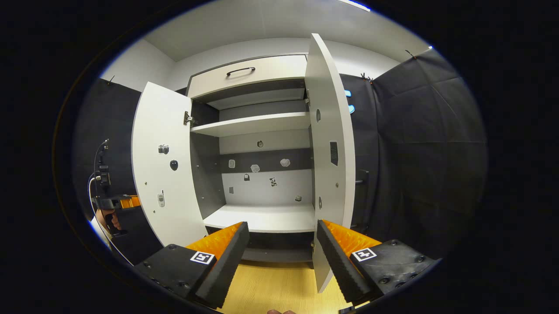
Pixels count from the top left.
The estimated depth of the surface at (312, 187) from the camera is 36.1 cm.
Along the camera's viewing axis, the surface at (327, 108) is 11.6 cm out.
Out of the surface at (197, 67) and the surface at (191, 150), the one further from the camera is the surface at (197, 67).
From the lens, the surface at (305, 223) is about 25.4 cm away.
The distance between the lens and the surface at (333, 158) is 11.5 cm.
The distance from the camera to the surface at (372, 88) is 43.7 cm.
